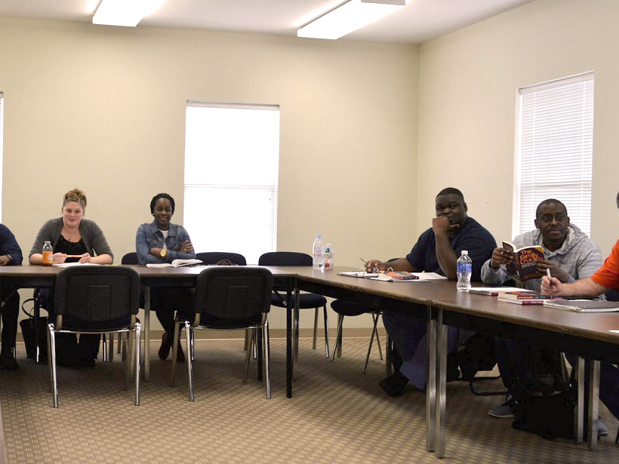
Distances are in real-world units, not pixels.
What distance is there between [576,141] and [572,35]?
74 cm

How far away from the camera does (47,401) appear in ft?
14.6

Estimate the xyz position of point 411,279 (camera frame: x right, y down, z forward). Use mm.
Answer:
(580, 272, 4439)

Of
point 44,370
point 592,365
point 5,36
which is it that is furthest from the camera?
point 5,36

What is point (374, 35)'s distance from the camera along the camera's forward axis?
280 inches

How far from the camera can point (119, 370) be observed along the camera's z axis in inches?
213

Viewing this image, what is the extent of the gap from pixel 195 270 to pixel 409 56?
11.7ft

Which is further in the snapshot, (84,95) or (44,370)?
(84,95)

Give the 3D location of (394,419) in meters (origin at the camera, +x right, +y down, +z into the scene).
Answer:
(0.46, 1.02, 4.21)

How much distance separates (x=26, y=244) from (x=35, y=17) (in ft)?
6.32

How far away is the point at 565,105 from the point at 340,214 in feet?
7.95

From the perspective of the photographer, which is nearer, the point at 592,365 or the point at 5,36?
the point at 592,365

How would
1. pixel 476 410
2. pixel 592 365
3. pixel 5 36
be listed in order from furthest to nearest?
pixel 5 36, pixel 476 410, pixel 592 365

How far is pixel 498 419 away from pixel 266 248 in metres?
3.44

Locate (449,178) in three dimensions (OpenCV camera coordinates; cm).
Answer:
(126, -48, 699)

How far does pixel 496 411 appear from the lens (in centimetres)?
432

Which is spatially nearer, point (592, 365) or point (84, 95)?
point (592, 365)

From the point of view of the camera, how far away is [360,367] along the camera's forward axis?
5.80m

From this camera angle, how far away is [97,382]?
5000 mm

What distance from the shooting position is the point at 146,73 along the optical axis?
6.79 metres

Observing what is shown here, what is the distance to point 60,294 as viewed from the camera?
428 cm

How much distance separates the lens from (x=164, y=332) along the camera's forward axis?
657cm

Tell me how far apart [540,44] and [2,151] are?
14.6ft
